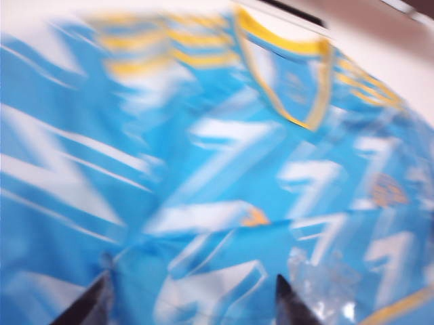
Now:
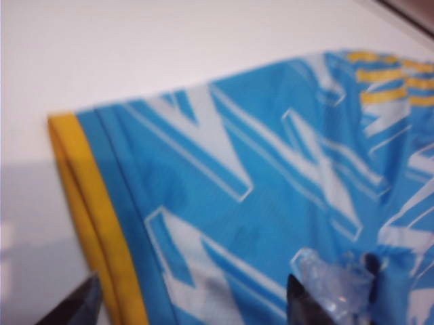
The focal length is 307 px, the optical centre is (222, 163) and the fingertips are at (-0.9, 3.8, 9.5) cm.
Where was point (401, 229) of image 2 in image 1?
[186, 209]
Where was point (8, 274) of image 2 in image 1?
out of view
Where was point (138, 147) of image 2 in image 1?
out of view
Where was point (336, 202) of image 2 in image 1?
[82, 204]
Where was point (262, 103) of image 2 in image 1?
out of view
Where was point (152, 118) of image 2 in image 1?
out of view
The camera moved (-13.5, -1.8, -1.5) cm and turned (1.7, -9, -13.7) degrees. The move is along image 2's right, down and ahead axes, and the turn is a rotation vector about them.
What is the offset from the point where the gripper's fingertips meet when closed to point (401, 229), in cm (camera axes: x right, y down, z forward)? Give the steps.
Match in image 1: (186, 209)
Lens distortion: small
Corrected for the turn = (186, 209) rotated by (-1.7, 9, 13.7) degrees = (223, 214)
Disparity in x = 223 - 401 = -178 px
Pixels from centre = 223 - 222 = 1 px
Depth = (focal length × move right - pixels from centre × move ahead) / disparity = (307 × (-13.5) - 1 × (-1.5)) / (-178) = (-4144.5 - (-1.5)) / (-178) = -4143 / (-178) = 23.3 cm
Right of the camera = (x - centre x) × depth / focal length = (401 - 222) × 23.3 / 307 = 13.6 cm
Down from the camera = (y - centre y) × depth / focal length = (229 - 163) × 23.3 / 307 = 5.0 cm
From the fingertips = (right, down, depth) - fingertips = (13.6, 5.0, 23.3) - (-0.9, 3.8, 9.5) = (14.5, 1.2, 13.8) cm
If I closed now, would that point be between the fingertips? no
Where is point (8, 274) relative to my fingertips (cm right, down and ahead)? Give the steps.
Match in image 1: out of view, so can't triangulate
Estimated depth ≈ 12.0 cm
Right of the camera = (x - centre x) × depth / focal length = (8 - 222) × 12.0 / 307 = -8.4 cm
Down from the camera = (y - centre y) × depth / focal length = (274 - 163) × 12.0 / 307 = 4.3 cm
From the fingertips = (right, down, depth) - fingertips = (-8.4, 4.3, 12.0) - (-0.9, 3.8, 9.5) = (-7.5, 0.5, 2.5) cm
If I closed now, would that point be between the fingertips? no
